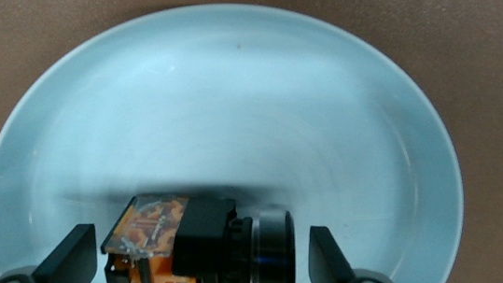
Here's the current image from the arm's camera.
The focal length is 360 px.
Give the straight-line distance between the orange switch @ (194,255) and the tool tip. 0.043 meters, roughly.
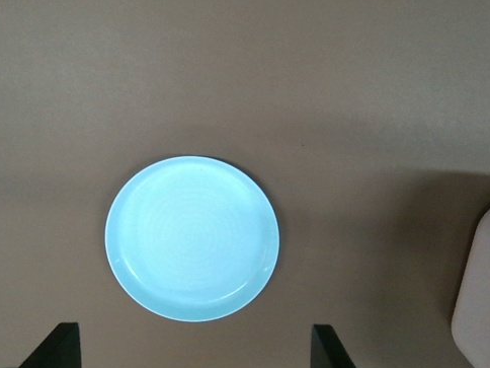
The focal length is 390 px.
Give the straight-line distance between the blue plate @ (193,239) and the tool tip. 0.272 meters, roughly.
